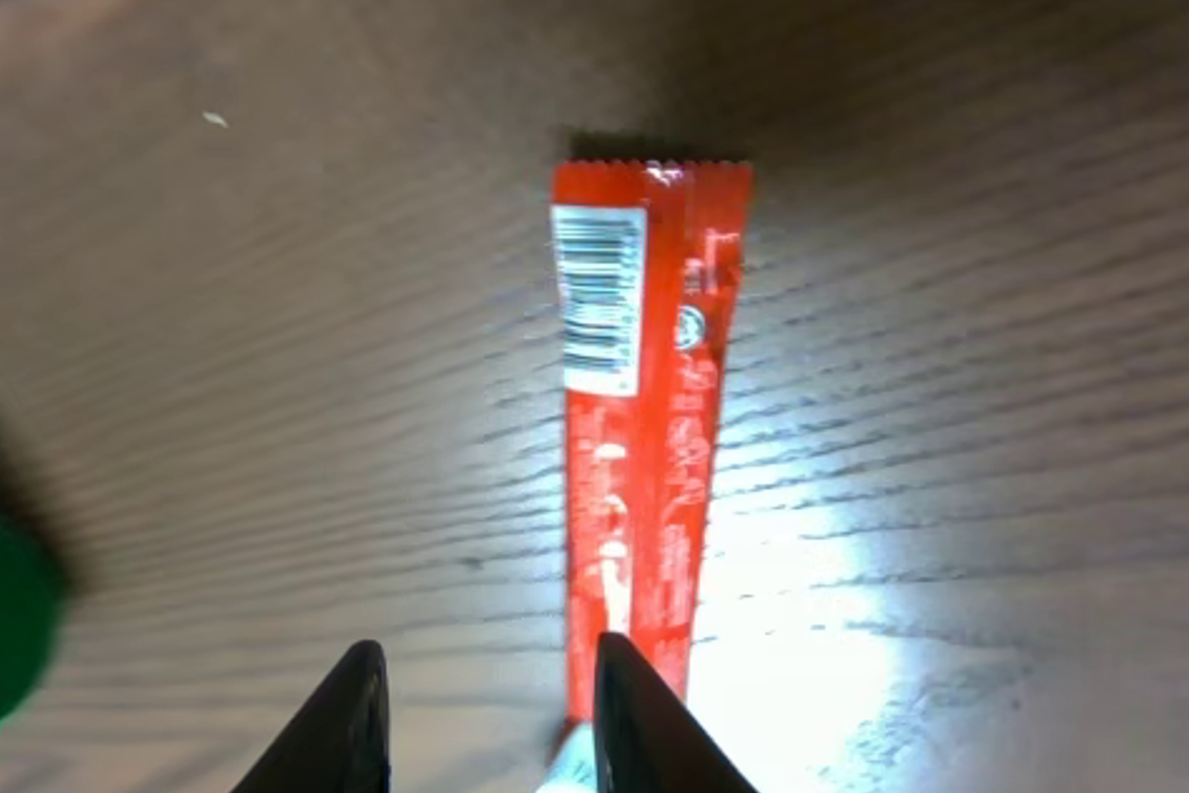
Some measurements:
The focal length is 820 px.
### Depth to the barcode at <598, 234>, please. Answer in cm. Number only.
14.1

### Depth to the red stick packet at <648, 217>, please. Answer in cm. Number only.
13.9

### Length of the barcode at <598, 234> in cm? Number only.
3.2

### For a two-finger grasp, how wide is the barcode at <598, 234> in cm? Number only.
1.4

